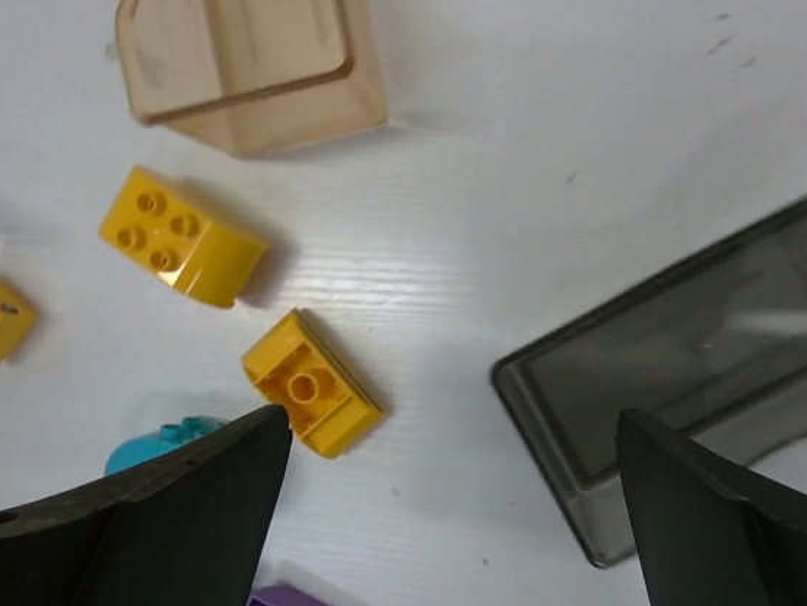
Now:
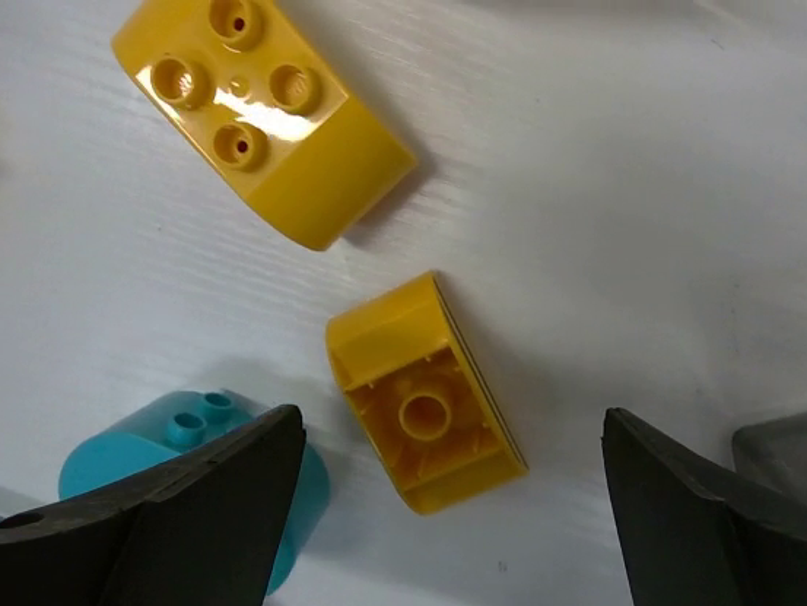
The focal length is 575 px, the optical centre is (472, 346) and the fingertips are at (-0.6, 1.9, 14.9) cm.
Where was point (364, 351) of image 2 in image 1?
[261, 359]
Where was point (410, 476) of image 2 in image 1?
[305, 428]
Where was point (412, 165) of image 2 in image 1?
[261, 249]
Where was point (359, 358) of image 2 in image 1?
[259, 364]
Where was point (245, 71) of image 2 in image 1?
[158, 224]
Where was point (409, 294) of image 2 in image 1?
[283, 322]
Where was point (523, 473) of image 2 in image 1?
[385, 416]
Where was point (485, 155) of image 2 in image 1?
[314, 237]
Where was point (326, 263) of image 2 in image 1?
[237, 321]
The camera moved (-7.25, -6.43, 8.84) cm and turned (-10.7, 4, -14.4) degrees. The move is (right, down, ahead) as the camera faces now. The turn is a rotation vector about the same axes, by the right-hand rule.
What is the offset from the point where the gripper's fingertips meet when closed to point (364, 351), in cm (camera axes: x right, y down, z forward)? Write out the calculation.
Same point in image 1: (261, 359)
Lens distortion: small
Corrected for the turn = (261, 359) rotated by (10.7, -4, 14.4) degrees = (227, 189)
Parallax in y = 189 - 351 = -162 px
Pixels from centre = 189 - 346 = -157 px
Depth = (focal length × move down - pixels from centre × move ahead) / parallax = (575 × (-6.43) - (-157) × 8.84) / (-162) = (-3697.25 - (-1387.88)) / (-162) = -2309.37 / (-162) = 14.3 cm
Right of the camera = (x - centre x) × depth / focal length = (364 - 472) × 14.3 / 575 = -2.7 cm
Down from the camera = (y - centre y) × depth / focal length = (351 - 346) × 14.3 / 575 = 0.1 cm
Offset = (right, down, depth) - fingertips = (-2.7, 0.1, 14.3) - (-0.6, 1.9, 14.9) = (-2.1, -1.8, -0.6) cm
Between the fingers? maybe
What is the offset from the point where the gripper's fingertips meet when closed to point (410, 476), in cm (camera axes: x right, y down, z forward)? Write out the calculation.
Same point in image 1: (305, 428)
Lens distortion: small
Corrected for the turn = (305, 428) rotated by (10.7, -4, 14.4) degrees = (259, 272)
Parallax in y = 272 - 476 = -204 px
Pixels from centre = 272 - 346 = -74 px
Depth = (focal length × move down - pixels from centre × move ahead) / parallax = (575 × (-6.43) - (-74) × 8.84) / (-204) = (-3697.25 - (-654.16)) / (-204) = -3043.09 / (-204) = 14.9 cm
Right of the camera = (x - centre x) × depth / focal length = (410 - 472) × 14.9 / 575 = -1.6 cm
Down from the camera = (y - centre y) × depth / focal length = (476 - 346) × 14.9 / 575 = 3.4 cm
Offset = (right, down, depth) - fingertips = (-1.6, 3.4, 14.9) - (-0.6, 1.9, 14.9) = (-1.0, 1.5, 0.0) cm
Between the fingers? maybe
